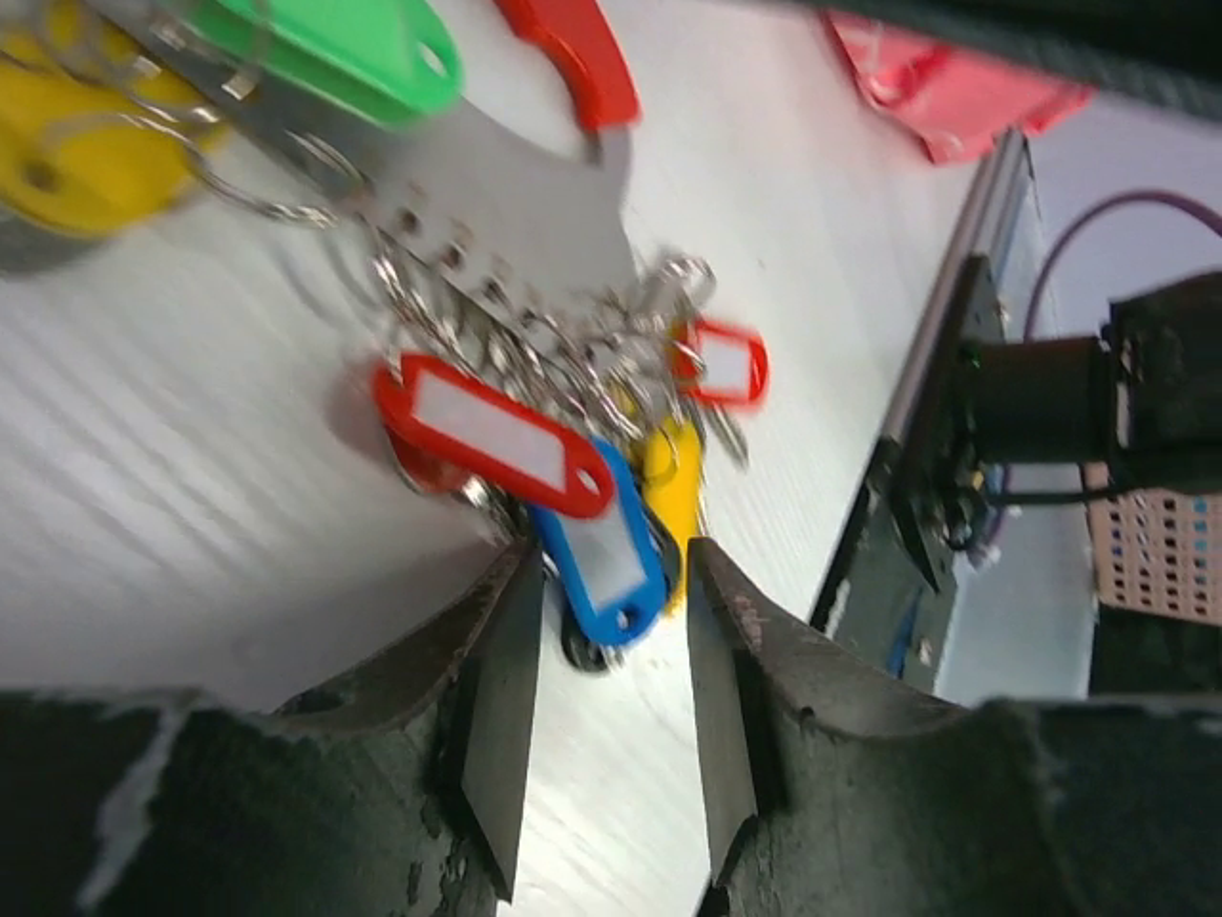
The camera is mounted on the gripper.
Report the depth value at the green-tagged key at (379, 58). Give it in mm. The green-tagged key at (379, 58) sits about 112 mm away.
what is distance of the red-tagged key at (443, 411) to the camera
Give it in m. That's 0.124 m.
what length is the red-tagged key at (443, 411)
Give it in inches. About 1.9 in.
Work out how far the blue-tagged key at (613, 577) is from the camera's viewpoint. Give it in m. The depth is 0.159 m.
